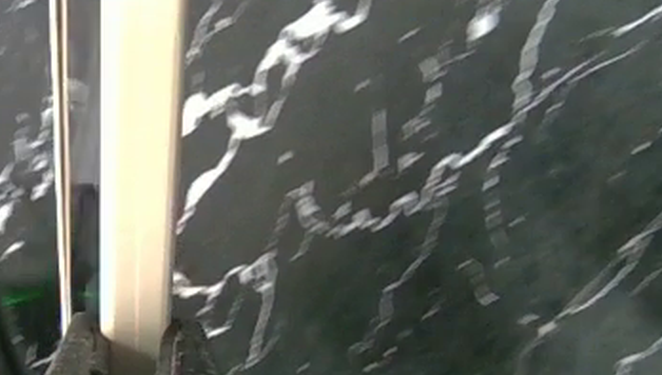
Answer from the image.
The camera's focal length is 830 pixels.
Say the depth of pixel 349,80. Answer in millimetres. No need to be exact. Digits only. 262
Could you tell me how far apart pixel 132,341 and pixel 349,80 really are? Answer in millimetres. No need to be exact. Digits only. 156
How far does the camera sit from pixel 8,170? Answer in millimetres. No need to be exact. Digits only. 438
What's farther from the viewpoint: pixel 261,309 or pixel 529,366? pixel 261,309
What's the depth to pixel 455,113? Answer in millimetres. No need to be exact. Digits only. 234
